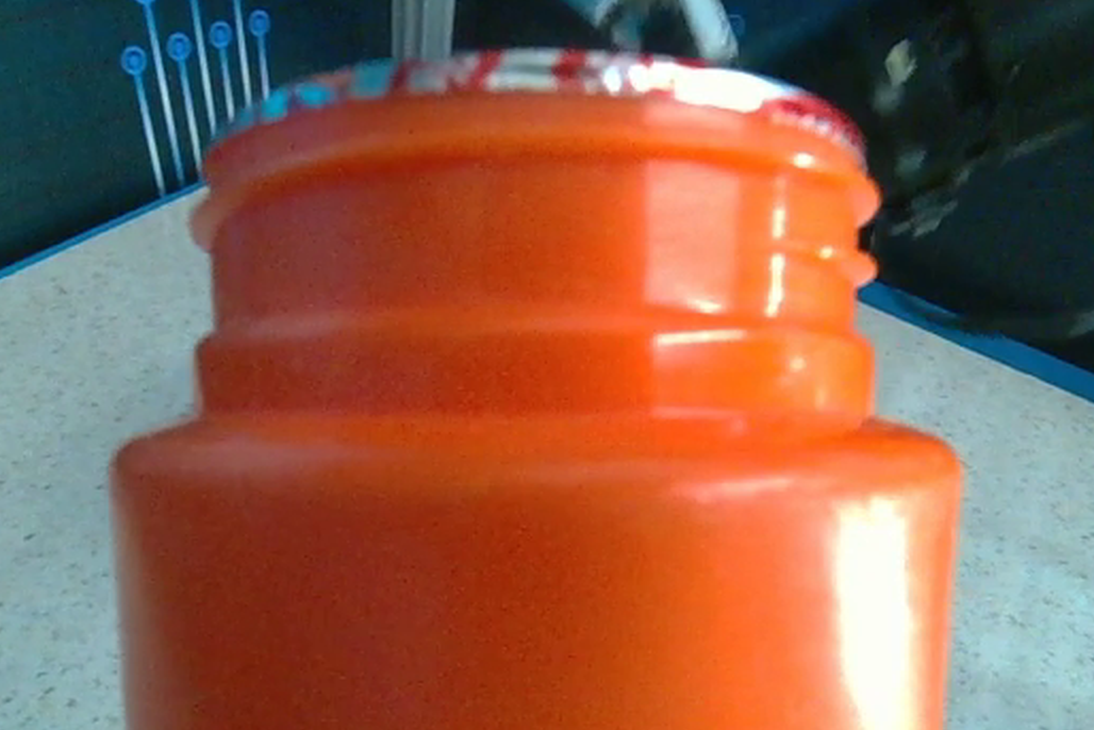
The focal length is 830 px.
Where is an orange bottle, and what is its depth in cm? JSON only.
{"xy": [539, 558], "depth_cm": 4.3}
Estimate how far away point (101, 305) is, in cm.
50.1
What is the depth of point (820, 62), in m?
0.200
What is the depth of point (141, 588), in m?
0.051
